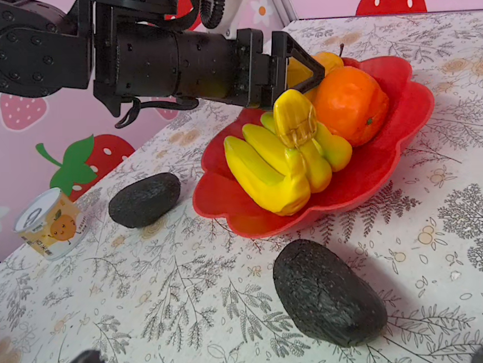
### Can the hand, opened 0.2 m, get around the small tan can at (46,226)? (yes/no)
Yes.

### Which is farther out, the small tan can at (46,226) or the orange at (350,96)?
small tan can

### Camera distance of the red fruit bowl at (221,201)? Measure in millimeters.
373

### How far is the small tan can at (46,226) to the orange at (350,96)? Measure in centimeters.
43.4

